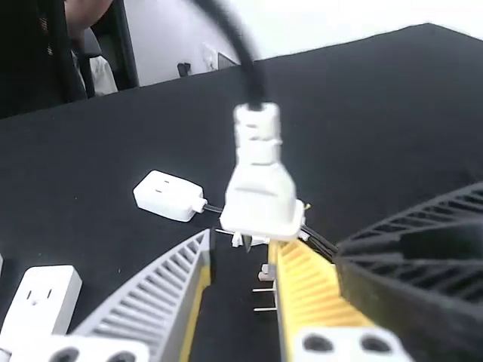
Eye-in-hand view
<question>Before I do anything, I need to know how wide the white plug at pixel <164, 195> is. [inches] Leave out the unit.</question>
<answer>1.3</answer>
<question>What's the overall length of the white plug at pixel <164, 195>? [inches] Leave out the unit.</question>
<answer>2.2</answer>
